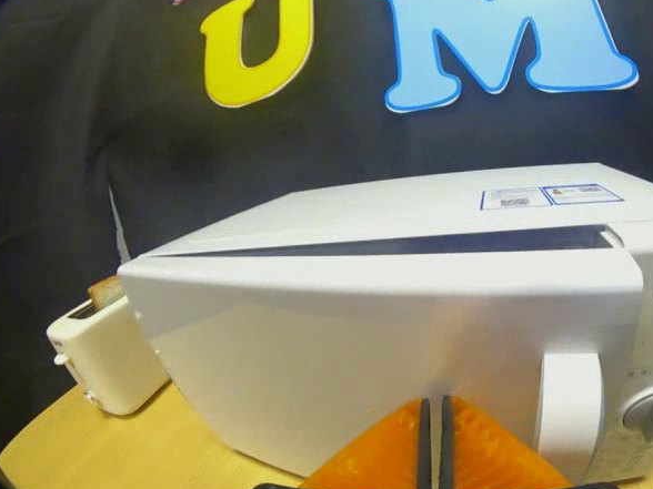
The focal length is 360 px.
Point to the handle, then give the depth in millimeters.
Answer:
(569,411), 80 millimeters

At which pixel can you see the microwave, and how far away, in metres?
(429, 322), 0.116 metres

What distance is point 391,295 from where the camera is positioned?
0.119 metres

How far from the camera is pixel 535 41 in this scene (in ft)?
1.122

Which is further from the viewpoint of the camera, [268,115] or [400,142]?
[268,115]

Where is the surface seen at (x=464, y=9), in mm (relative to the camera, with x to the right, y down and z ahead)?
(154, -379, 376)

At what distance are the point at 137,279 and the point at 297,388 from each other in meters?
0.136

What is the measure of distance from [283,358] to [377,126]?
43.5cm

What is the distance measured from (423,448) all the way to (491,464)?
22mm

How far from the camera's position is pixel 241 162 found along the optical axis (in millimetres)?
653

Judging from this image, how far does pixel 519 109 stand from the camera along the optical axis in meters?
0.388

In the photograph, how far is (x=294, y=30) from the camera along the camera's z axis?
0.527m

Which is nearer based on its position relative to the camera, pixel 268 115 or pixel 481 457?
pixel 481 457

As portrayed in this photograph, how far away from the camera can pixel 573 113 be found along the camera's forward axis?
350 millimetres

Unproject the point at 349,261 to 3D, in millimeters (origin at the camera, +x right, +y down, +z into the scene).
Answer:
(9, 7, 142)

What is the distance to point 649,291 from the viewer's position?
0.093 meters

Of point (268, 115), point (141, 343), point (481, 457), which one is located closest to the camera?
point (481, 457)

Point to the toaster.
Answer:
[100,362]

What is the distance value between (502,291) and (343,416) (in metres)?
0.117

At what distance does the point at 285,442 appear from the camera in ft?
0.727
